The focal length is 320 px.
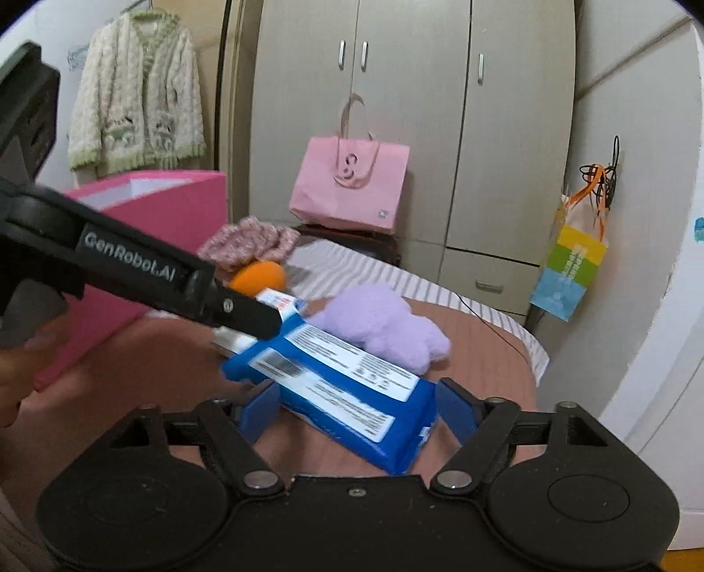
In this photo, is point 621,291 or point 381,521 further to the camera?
point 621,291

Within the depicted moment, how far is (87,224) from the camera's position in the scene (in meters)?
0.074

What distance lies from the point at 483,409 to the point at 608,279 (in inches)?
24.20

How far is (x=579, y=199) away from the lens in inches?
23.01

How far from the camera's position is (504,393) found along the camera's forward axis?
0.768ft

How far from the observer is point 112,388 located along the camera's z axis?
18.3cm

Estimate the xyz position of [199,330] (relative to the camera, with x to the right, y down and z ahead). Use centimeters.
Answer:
(-13.4, 1.5, 25.8)

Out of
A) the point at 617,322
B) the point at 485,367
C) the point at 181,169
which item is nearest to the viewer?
the point at 485,367

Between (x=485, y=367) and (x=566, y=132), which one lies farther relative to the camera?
(x=566, y=132)

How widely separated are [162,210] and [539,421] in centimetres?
31.7

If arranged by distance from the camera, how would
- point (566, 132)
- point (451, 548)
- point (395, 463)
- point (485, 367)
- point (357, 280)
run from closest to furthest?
1. point (451, 548)
2. point (395, 463)
3. point (485, 367)
4. point (357, 280)
5. point (566, 132)

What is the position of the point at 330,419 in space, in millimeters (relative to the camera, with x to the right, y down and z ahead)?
(-14, 59, 174)

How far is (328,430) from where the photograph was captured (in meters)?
0.177

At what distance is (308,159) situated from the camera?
901 millimetres

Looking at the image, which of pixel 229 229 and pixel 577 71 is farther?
pixel 577 71

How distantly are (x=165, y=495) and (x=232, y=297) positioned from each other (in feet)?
0.315

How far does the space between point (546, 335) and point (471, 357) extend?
75.5 cm

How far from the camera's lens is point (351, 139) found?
91.7 cm

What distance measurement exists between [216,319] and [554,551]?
0.428ft

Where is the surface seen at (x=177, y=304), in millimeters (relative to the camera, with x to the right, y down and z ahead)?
(-62, -3, 103)

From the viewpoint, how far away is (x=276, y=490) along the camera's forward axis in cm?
5.3

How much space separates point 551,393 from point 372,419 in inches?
27.82

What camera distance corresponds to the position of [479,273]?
1.031m
